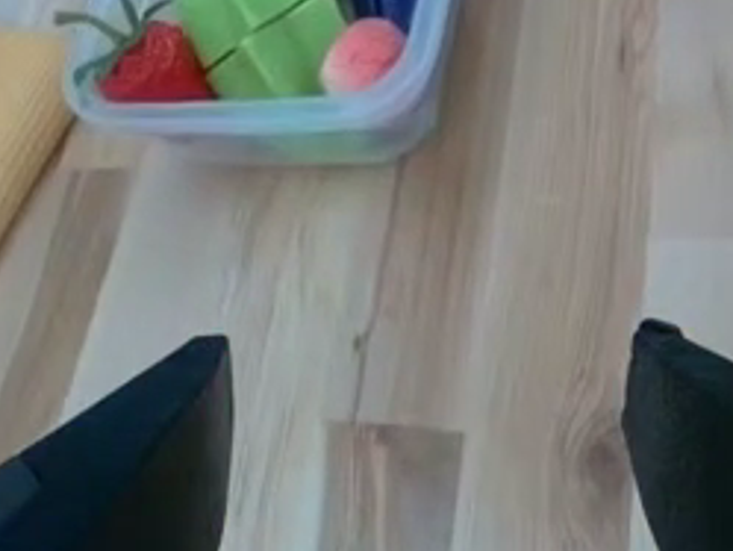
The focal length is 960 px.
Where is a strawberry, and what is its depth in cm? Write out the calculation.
Position in the image: (151, 69)
Edges: (76, 77), (184, 39)
Size in the image = sqrt((184 - 76)**2 + (77 - 39)**2) = 114 px
Actual size ~ 3.6 cm
Distance from the camera = focal length * actual size / size in the image = 960 * 3.6 / 114 = 30.3 cm
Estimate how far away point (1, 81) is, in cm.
37.1
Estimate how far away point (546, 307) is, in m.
0.264
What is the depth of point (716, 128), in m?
0.272
